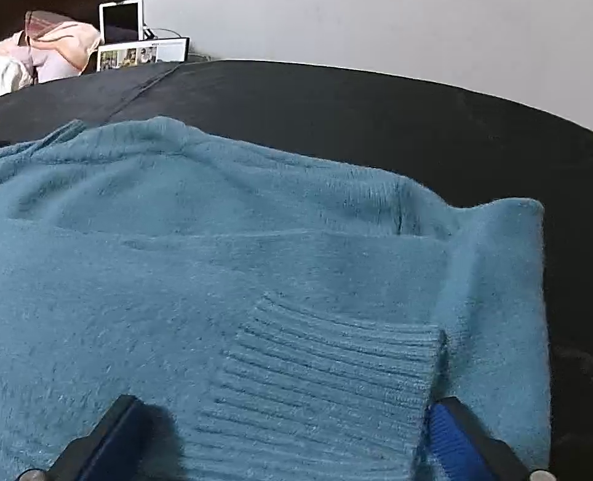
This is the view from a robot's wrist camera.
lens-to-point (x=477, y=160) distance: 25.6 cm
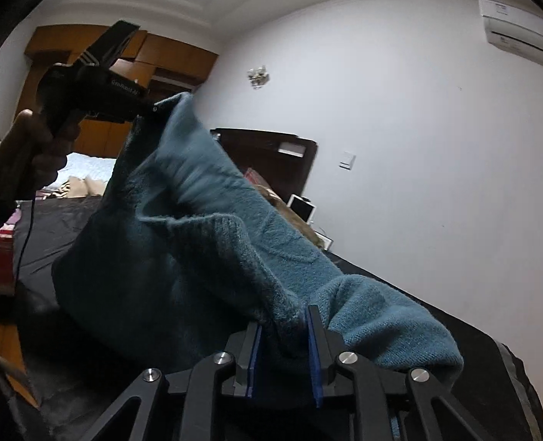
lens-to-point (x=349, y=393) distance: 5.5 cm
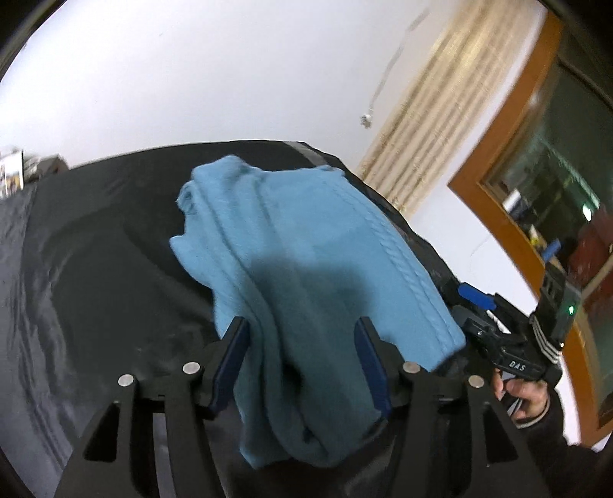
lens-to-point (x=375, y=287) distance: 20.9 cm
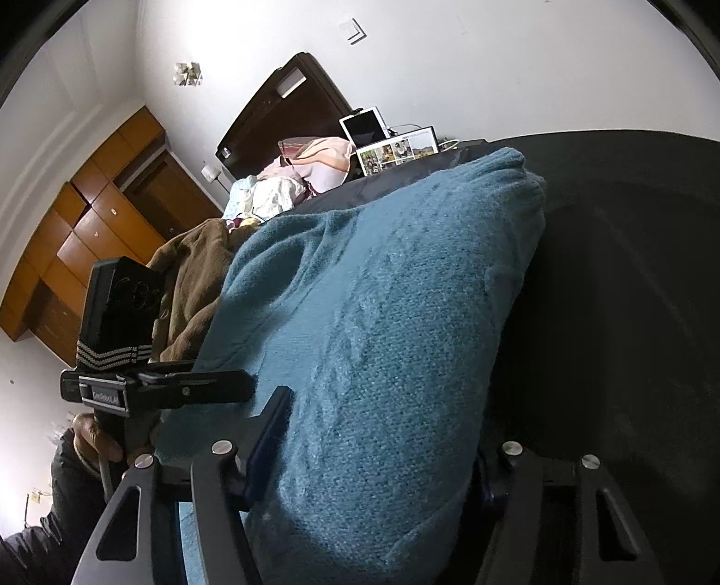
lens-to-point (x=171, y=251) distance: 35.3 cm
